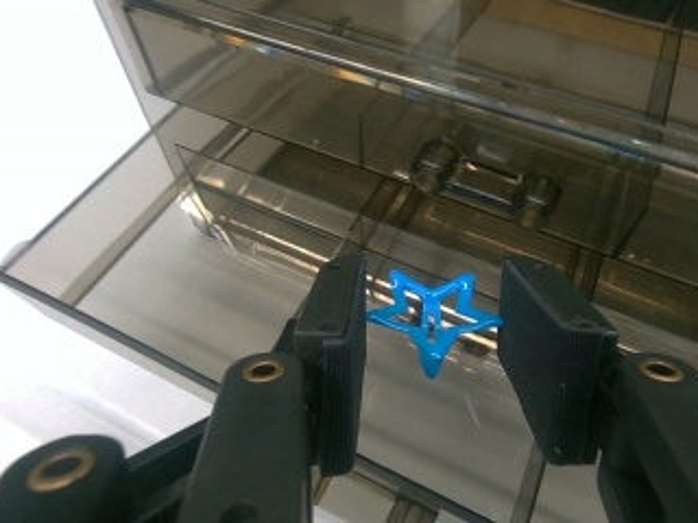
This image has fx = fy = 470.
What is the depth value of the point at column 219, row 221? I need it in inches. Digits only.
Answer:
8.4
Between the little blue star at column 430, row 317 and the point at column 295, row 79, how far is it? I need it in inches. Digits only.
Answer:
2.8
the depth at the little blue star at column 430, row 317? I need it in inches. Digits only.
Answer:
3.4
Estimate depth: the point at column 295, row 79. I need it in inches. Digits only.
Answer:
4.7
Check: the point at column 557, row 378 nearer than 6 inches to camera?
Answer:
yes
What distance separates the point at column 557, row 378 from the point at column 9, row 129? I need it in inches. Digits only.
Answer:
11.5
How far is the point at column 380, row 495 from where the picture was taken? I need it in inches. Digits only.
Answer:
4.1
